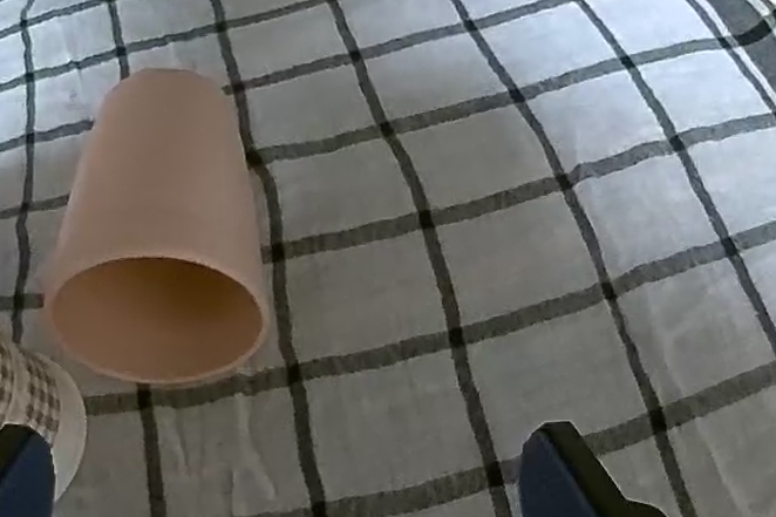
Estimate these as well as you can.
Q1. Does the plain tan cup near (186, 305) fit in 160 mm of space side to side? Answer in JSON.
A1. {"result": true}

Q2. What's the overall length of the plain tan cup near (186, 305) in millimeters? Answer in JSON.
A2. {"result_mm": 120}

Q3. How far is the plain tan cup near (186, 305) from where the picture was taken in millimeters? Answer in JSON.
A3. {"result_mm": 270}

